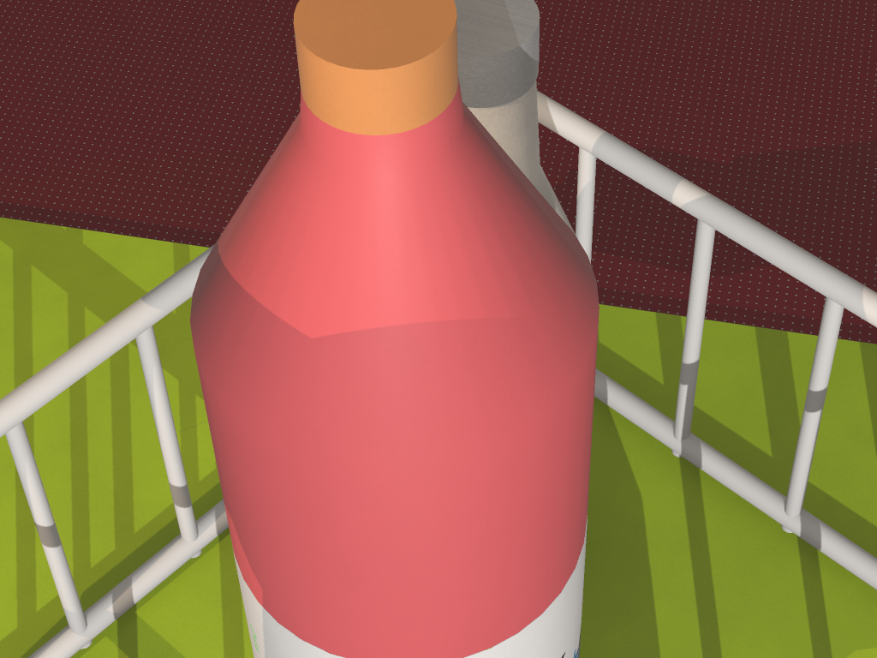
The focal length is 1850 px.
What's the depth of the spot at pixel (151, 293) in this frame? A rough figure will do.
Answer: It's 54 cm away.
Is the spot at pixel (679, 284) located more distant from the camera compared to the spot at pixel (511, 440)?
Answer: yes
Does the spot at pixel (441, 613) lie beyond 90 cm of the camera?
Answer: no
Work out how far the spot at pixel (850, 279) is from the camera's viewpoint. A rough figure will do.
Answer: 54 cm or so.
